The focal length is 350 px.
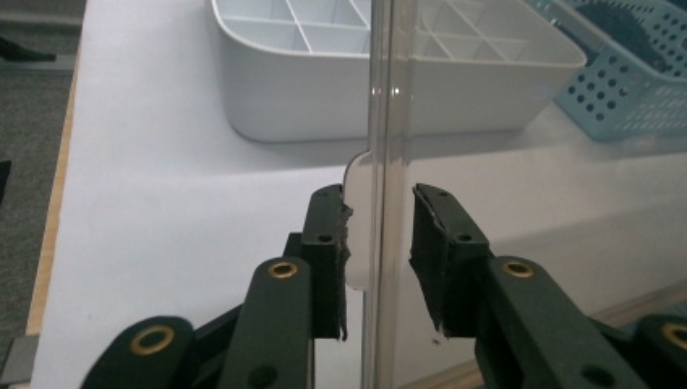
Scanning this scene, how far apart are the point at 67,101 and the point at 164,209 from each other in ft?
3.77

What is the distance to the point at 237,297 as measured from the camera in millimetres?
182

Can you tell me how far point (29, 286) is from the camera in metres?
0.73

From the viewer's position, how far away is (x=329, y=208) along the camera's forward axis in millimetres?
92

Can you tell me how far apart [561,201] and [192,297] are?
294 millimetres

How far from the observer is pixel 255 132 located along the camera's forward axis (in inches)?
9.63

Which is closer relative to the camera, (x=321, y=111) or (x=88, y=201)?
(x=88, y=201)

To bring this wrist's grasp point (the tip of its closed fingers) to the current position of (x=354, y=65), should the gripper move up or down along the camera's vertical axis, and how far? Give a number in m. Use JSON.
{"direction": "up", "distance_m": 0.087}

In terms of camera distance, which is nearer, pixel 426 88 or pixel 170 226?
pixel 170 226

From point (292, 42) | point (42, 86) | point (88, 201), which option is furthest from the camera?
point (42, 86)

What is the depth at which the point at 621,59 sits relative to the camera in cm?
33.5

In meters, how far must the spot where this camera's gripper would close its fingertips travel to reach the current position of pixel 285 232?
0.11

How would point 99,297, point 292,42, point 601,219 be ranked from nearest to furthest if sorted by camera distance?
1. point 99,297
2. point 292,42
3. point 601,219

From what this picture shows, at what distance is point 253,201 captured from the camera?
222 mm

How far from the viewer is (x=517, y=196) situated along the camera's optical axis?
28.9cm

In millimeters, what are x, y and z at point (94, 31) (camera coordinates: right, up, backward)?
(-211, 137, -294)

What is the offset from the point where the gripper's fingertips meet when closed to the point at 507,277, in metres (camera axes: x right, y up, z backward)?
(0.022, -0.008, 0.047)

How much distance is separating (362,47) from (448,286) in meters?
0.26

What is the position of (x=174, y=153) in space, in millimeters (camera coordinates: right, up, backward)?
(-113, 27, -232)

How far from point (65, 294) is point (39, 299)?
0.042ft

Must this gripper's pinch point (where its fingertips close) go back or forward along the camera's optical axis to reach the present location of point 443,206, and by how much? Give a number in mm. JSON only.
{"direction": "back", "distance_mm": 21}

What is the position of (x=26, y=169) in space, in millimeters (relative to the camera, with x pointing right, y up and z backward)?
(-804, 64, -882)

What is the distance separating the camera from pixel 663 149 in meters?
0.40

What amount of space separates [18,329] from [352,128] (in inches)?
32.23

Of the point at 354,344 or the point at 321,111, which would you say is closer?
the point at 354,344

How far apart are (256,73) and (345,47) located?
4.42 inches

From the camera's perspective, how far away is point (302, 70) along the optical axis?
20.8 centimetres
